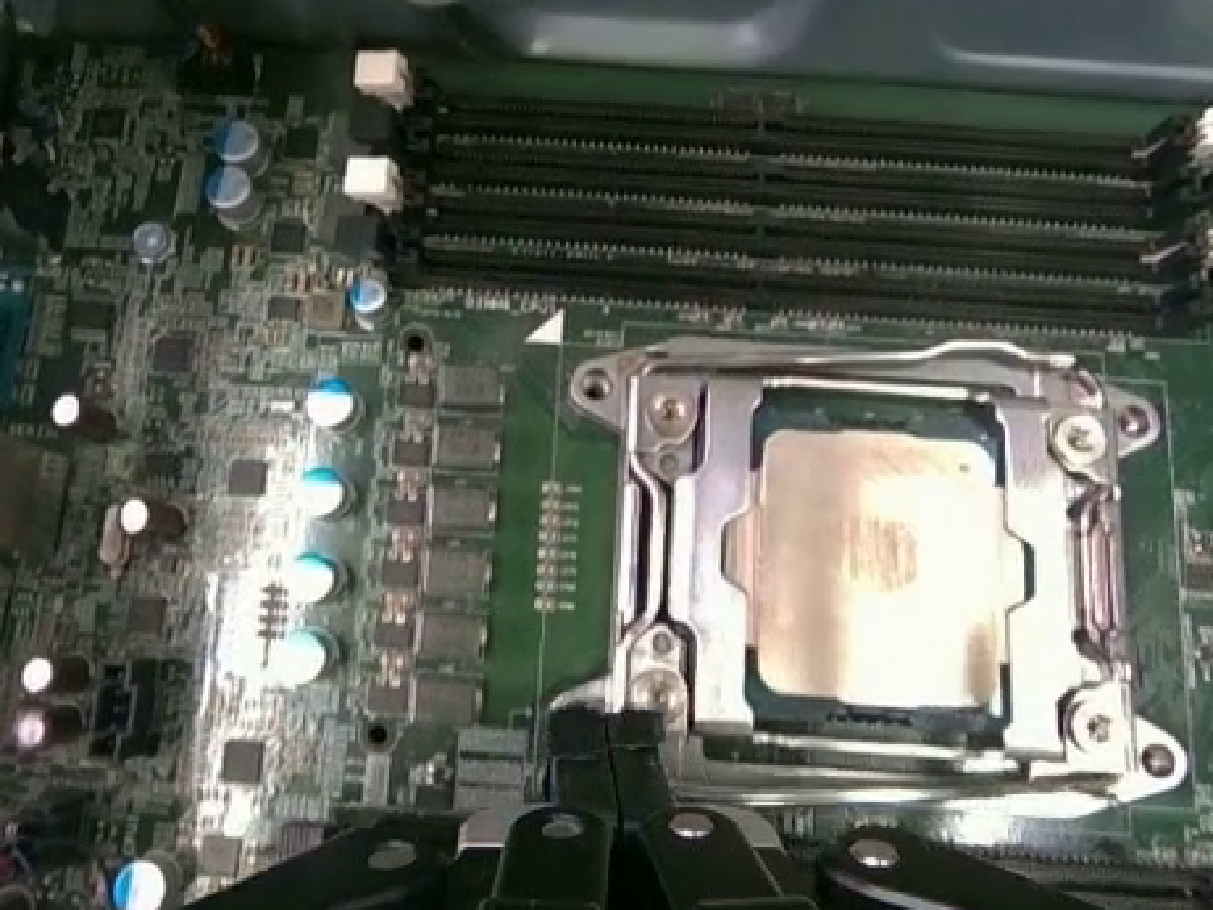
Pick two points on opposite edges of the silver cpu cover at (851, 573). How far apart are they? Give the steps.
True span ≈ 8.2 cm
Edges: (620, 568), (1122, 581)
Span in the image = √((1122 − 620)² + (581 − 568)²) = 502 px
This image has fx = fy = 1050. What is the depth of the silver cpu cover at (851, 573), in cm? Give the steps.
Depth = focal length × true span ÷ span in the image = 1050 × 8.2 ÷ 502 = 17.2 cm
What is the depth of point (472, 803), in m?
0.166
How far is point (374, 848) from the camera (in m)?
0.105
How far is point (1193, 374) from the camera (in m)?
0.184
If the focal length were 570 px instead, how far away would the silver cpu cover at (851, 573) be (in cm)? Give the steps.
Depth = focal length × true span ÷ span in the image = 570 × 8.2 ÷ 502 = 9.3 cm
